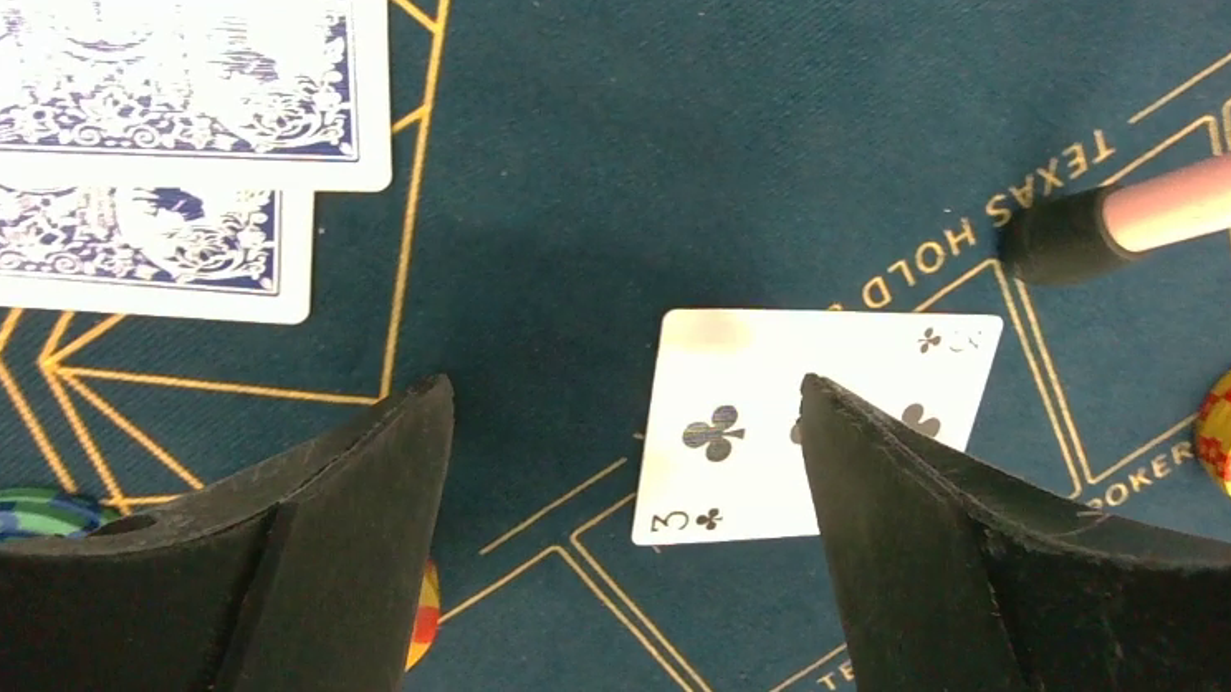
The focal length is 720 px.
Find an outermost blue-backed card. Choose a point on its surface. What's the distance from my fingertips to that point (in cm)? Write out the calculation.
Where the fingertips would meet: pixel (621, 432), depth ≈ 14.8 cm
Outermost blue-backed card: pixel (161, 252), depth ≈ 12.8 cm
Forward = object depth - fingertip depth = 12.8 - 14.8 = -2.0 cm
Right of the fingertips ≈ -8.2 cm
Down from the fingertips ≈ -3.5 cm
Straight-line distance = √(forward² + right² + down²) = √((-2.0)² + (-8.2)² + (-3.5)²) = 9.1 cm
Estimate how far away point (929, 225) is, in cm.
16.4
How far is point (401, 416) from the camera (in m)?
0.116
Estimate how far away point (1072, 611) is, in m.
0.059
